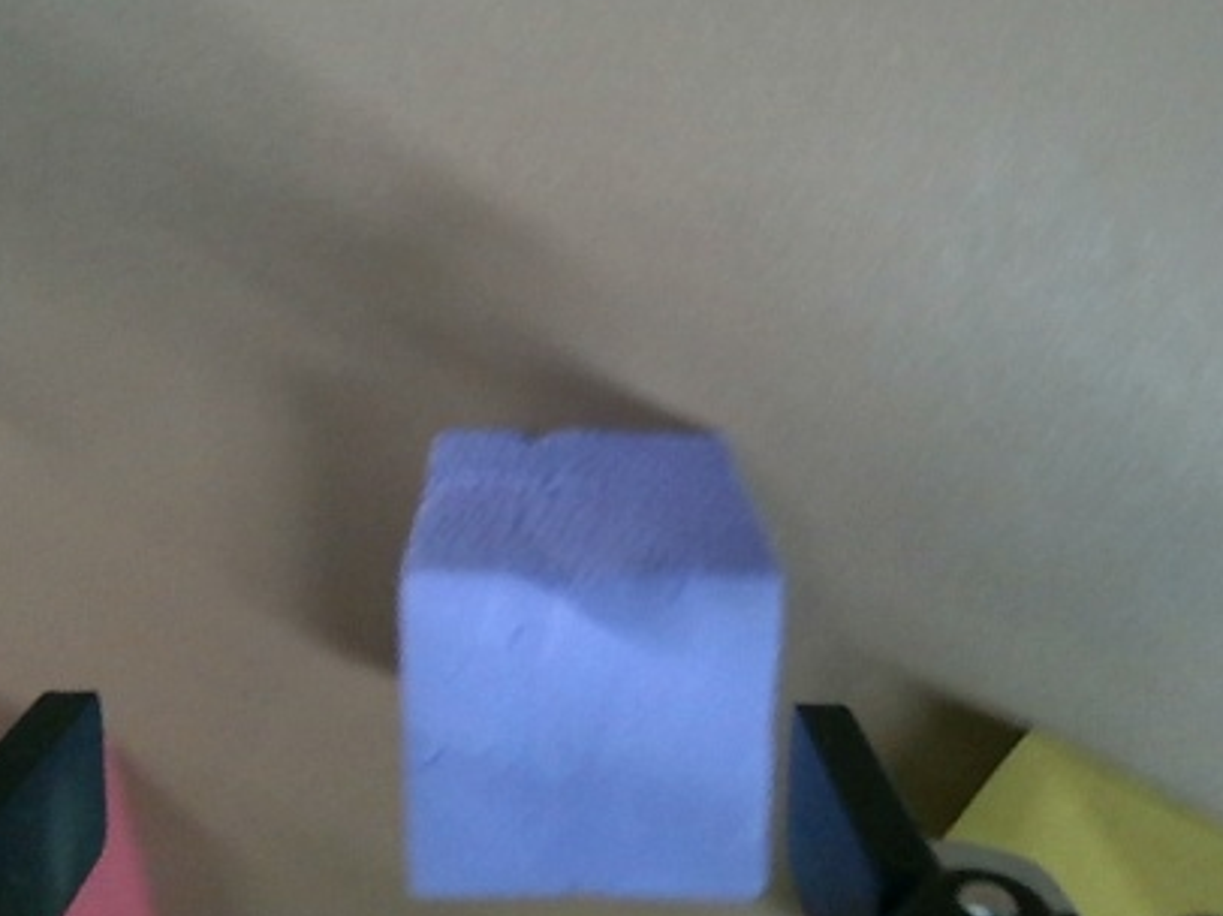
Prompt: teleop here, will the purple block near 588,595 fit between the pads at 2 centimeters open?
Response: no

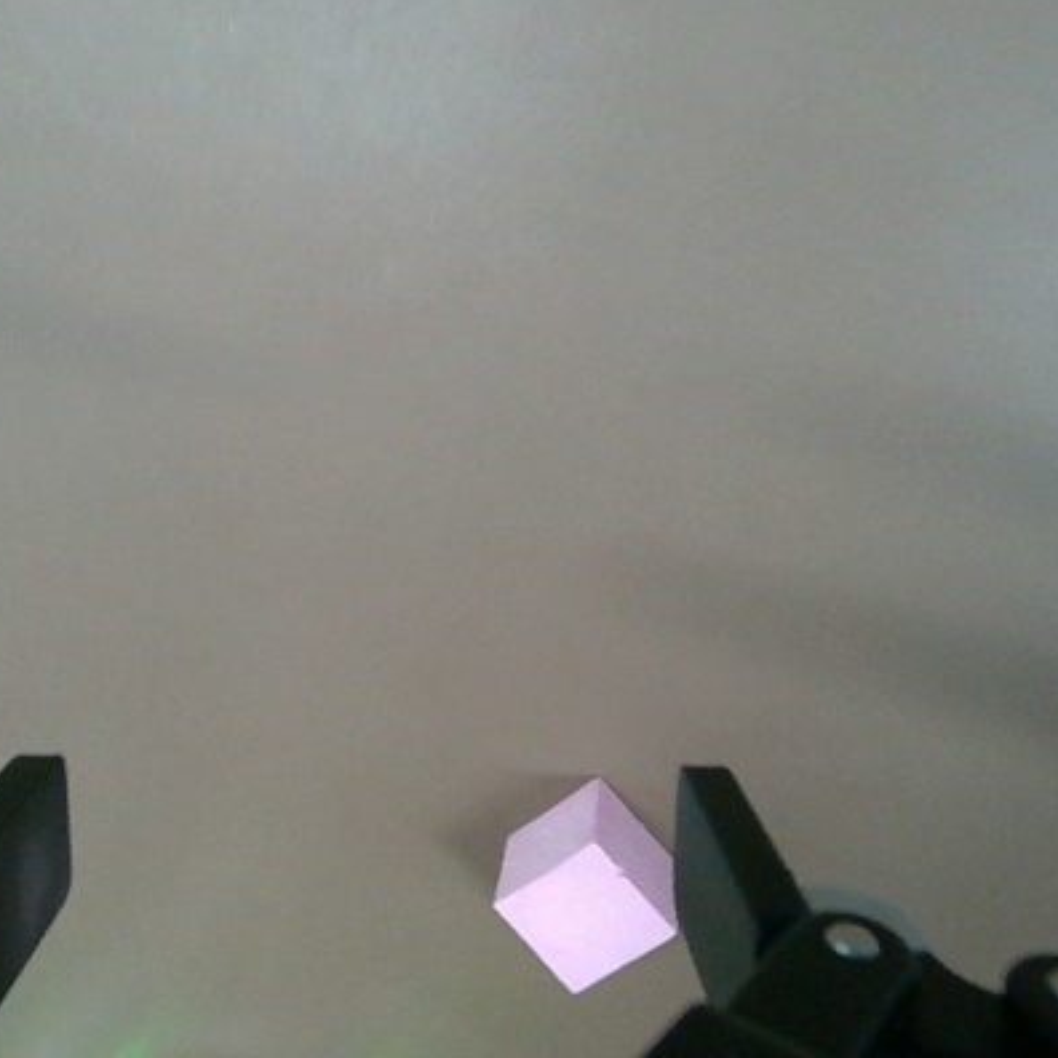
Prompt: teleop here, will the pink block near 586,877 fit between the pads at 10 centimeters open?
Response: yes

